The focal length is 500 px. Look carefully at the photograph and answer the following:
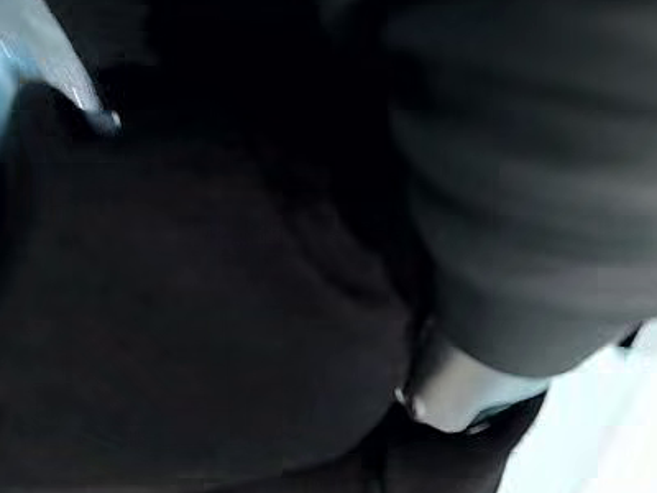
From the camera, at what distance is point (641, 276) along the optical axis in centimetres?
7.1

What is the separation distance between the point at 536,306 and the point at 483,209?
18 mm

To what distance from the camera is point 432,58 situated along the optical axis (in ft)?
0.205

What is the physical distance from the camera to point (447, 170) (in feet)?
0.227

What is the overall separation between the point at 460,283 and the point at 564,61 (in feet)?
0.109

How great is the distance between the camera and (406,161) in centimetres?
7.8

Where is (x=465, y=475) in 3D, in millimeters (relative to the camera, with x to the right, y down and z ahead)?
(28, 47, 100)

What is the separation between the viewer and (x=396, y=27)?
6.5cm

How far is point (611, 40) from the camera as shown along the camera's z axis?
0.052 metres

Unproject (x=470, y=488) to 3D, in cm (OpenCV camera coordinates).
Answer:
(2.9, 5.0, 10.0)

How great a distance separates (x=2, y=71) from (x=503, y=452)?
0.117 metres

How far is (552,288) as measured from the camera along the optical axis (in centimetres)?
7.3

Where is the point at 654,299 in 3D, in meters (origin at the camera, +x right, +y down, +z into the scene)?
(0.047, 0.008, 0.075)

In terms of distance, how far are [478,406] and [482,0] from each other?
0.065m

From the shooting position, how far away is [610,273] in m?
0.070

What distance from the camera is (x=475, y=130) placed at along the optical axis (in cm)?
6.4
